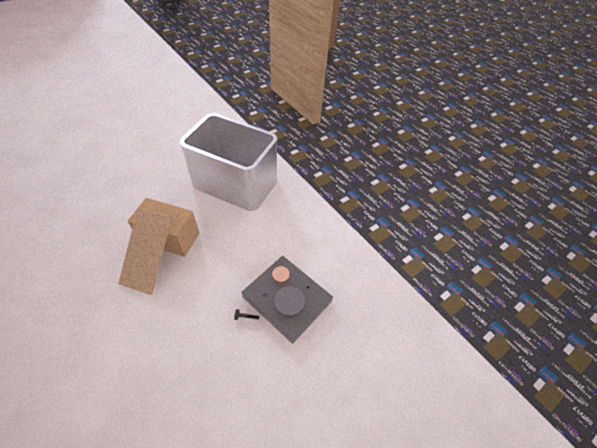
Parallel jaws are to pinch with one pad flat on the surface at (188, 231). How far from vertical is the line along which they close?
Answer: 90 degrees.
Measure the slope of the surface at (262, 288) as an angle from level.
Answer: 1 degree.
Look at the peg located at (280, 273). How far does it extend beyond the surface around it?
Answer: 0.8 centimetres.
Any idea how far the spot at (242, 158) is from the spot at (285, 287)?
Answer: 27.0 centimetres.
